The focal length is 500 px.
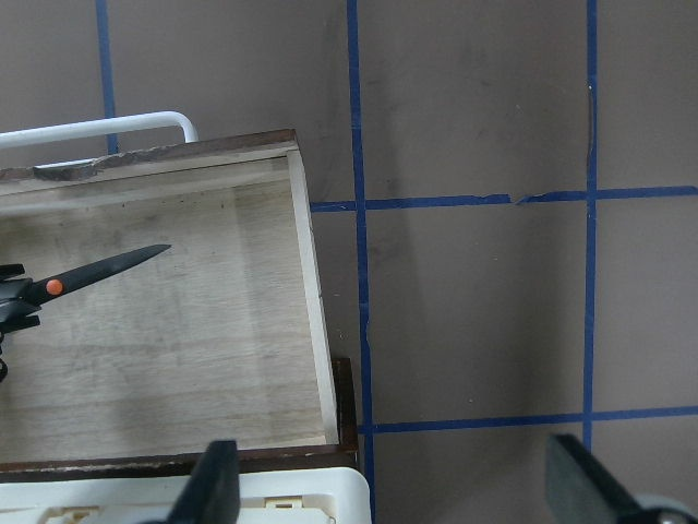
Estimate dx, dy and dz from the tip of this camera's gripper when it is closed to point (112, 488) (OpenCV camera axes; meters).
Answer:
(-0.163, 0.084, 0.156)

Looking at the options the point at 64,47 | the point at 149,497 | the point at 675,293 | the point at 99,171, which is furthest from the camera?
the point at 675,293

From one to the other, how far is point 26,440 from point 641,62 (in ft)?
2.157

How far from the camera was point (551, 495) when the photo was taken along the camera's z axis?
0.142 meters

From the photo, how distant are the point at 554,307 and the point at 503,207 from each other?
119 millimetres

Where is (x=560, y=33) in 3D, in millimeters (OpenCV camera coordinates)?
(203, -224, 499)

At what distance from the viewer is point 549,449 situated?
0.468ft

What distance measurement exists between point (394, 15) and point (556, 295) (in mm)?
328

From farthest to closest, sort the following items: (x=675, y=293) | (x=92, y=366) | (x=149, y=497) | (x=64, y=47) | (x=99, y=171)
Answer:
(x=675, y=293) > (x=64, y=47) > (x=92, y=366) > (x=99, y=171) > (x=149, y=497)

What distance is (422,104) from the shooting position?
1.652 feet

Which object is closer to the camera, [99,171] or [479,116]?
[99,171]

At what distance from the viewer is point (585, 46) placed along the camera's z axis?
501 millimetres

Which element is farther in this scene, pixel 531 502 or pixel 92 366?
pixel 531 502

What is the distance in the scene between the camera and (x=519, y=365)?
538 millimetres

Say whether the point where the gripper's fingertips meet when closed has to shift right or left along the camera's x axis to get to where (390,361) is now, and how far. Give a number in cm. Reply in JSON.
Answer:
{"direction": "right", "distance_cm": 2.7}

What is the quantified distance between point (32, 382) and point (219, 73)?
322 millimetres

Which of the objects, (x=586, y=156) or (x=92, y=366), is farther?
(x=586, y=156)

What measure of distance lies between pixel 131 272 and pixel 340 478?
22.8 centimetres

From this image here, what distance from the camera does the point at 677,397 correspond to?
54.7cm

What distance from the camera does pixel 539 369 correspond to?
539mm

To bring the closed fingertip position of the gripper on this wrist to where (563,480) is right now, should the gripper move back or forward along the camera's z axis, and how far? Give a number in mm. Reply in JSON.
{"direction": "back", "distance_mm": 27}

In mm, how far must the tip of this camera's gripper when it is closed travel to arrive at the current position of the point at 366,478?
429

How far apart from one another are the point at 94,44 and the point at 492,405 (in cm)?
54.7

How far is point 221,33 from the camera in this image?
1.612 feet

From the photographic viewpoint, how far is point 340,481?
319mm

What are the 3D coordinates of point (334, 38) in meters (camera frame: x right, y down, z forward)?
(-0.021, -0.216, 0.494)

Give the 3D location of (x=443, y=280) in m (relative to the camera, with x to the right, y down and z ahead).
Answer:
(0.091, 0.022, 0.525)
